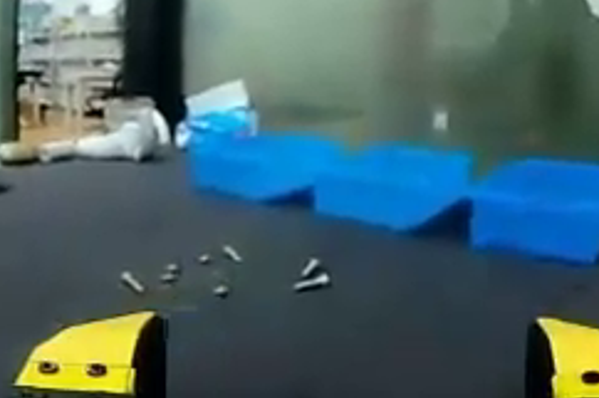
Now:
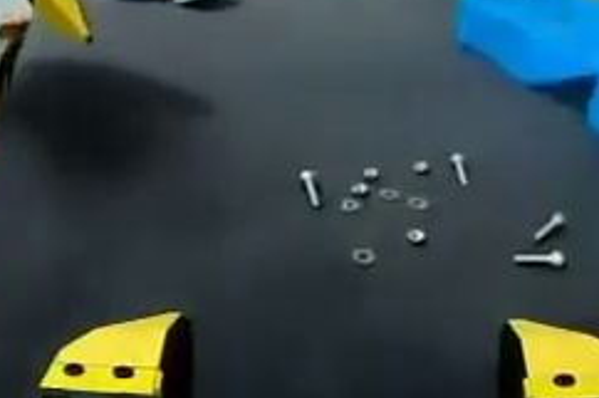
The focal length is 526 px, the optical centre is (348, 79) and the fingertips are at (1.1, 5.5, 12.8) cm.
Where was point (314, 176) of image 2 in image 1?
[132, 275]
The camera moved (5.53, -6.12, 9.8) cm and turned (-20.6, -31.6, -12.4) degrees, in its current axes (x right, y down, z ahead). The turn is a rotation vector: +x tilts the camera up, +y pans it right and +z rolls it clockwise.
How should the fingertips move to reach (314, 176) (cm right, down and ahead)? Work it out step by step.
In image 1: (132, 275)
Lens distortion: too large to triangulate
Depth: about 28.9 cm
Right of the camera = (x - centre x) * depth / focal length = (314 - 348) * 28.9 / 526 = -1.9 cm
Down from the camera = (y - centre y) * depth / focal length = (176 - 79) * 28.9 / 526 = 5.3 cm
Offset = (right, down, depth) - fingertips = (-1.9, 5.3, 28.9) - (1.1, 5.5, 12.8) = (-3.0, -0.2, 16.1) cm
If I closed now, would that point be between the fingertips? no
